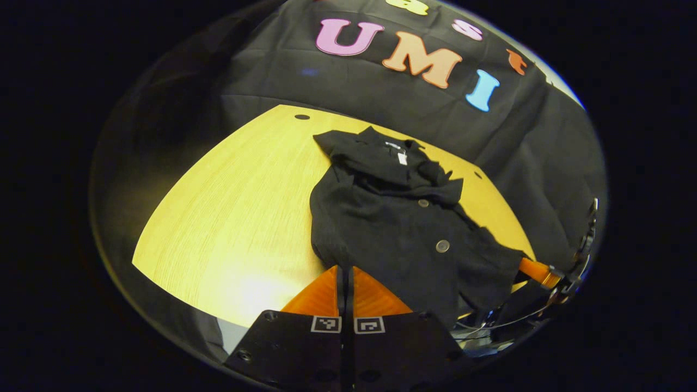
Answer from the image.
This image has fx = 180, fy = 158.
> What's farther from the viewpoint: the wooden table at column 239, row 218 or the surface at column 395, row 231? Answer in a sentence.
I'd go with the surface at column 395, row 231.
> how far away is the surface at column 431, row 197 from the camera in this shot
Tell me briefly.
12.7 inches, roughly.
> between the surface at column 419, row 128 and the surface at column 279, row 221 which is further from camera
Answer in a sentence.
That would be the surface at column 419, row 128.
